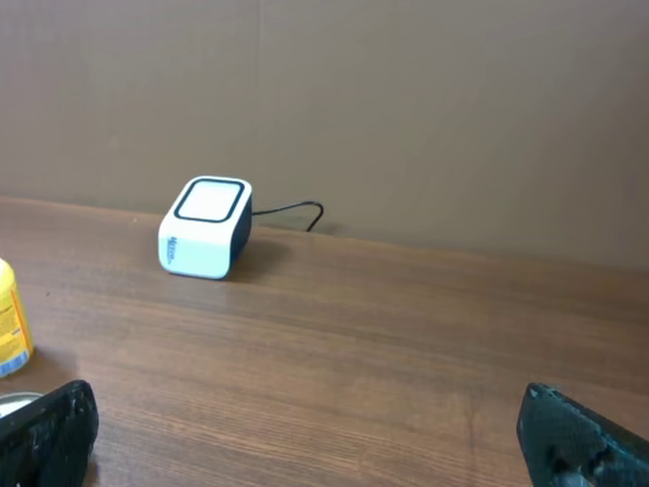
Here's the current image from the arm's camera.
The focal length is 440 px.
- What's the distance from my viewpoint to pixel (571,183)? (Unit: inches)
- It's 22.8 inches away.
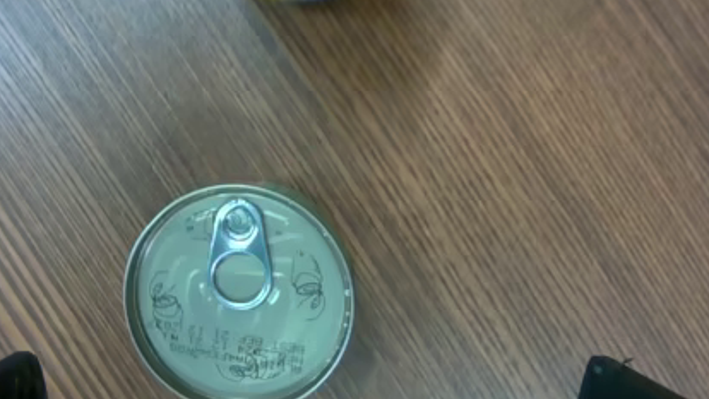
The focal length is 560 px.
- What's the distance from my viewpoint to pixel (64,132)? (Unit: inches)
- It's 8.0 inches away.
